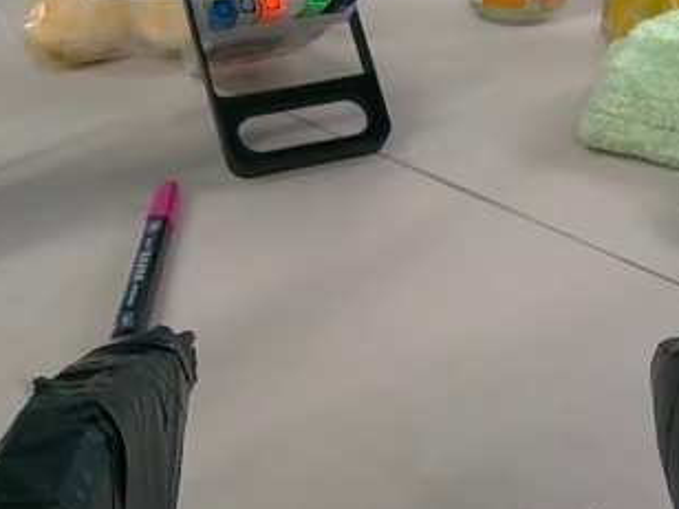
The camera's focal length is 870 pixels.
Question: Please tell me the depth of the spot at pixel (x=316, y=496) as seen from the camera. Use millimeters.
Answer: 232

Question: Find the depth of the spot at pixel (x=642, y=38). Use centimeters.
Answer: 41.0

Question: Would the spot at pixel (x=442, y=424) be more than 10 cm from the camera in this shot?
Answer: yes

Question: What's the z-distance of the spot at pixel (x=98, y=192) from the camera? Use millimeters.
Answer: 391

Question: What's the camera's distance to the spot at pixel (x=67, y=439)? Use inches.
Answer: 2.7

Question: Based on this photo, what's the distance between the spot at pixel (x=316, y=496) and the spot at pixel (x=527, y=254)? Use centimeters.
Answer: 14.2

